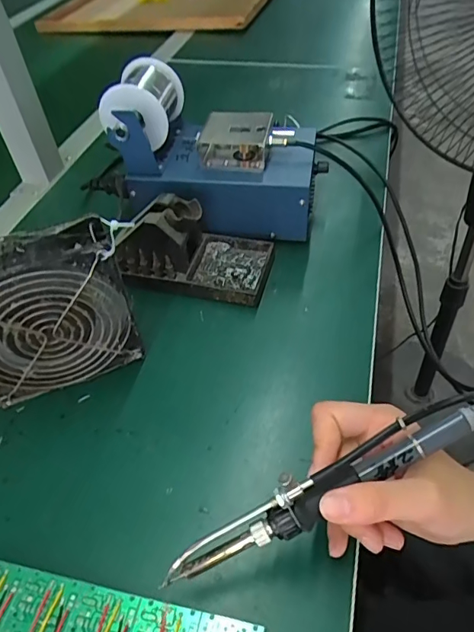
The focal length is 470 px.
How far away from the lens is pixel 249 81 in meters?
0.82

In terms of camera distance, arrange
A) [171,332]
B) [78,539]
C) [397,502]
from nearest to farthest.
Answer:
[397,502] → [78,539] → [171,332]

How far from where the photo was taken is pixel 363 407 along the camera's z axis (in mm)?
273

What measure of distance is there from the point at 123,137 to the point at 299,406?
28.7 cm

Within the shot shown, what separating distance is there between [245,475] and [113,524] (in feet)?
0.30

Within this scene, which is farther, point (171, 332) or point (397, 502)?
point (171, 332)

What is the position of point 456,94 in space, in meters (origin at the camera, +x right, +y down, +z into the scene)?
(0.262, -0.265, 0.562)

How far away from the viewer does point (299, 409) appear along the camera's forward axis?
35.6 cm

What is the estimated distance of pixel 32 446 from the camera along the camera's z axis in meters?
0.34

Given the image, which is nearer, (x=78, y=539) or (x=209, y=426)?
(x=78, y=539)

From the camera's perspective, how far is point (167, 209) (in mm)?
407

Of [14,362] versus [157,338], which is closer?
[14,362]

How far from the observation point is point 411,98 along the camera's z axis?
0.58 m

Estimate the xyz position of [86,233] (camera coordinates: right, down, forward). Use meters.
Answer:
(-0.104, -0.057, 0.326)

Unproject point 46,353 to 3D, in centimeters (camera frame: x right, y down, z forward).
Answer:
(-13.9, 2.8, 34.5)

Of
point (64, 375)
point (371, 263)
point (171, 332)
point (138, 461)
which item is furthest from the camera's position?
point (371, 263)

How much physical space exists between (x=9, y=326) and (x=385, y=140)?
511mm

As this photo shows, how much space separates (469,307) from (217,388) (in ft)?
3.96

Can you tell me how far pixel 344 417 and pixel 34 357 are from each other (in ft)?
0.73

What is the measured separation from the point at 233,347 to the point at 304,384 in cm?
6.6

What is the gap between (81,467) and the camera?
331 millimetres

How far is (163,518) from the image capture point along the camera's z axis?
0.995ft

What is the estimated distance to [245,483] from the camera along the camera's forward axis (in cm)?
31.5
